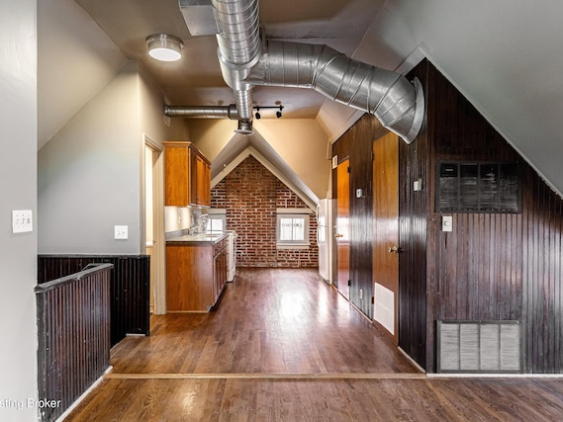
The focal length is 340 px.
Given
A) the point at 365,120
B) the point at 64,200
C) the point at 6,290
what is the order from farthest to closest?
1. the point at 365,120
2. the point at 64,200
3. the point at 6,290

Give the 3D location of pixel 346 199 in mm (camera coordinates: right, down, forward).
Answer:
(955, -174, 5050)

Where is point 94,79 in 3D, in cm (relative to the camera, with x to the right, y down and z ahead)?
(-177, -124, 314)

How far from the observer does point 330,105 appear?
195 inches

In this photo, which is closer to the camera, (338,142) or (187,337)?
(187,337)

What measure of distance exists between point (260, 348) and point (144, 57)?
10.0ft

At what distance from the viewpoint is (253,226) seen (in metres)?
7.97

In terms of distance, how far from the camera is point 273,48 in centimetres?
270

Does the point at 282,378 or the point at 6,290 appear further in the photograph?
the point at 282,378

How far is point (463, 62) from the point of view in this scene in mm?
2442

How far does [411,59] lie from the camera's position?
2837mm

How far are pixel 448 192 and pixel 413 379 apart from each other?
1452 mm

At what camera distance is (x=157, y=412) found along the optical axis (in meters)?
2.10

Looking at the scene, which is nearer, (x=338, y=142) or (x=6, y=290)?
(x=6, y=290)

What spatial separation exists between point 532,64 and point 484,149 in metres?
0.72

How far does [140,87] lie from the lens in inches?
136

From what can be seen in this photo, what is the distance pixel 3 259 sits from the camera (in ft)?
5.09

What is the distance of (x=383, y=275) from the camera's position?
3.60 metres

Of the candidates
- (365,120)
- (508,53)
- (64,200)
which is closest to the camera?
(508,53)

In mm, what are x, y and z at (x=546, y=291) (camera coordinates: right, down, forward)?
(2074, 628, 2758)

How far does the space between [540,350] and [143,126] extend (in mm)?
4077

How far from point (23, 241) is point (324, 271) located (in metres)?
5.45

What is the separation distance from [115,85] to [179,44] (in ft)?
2.72
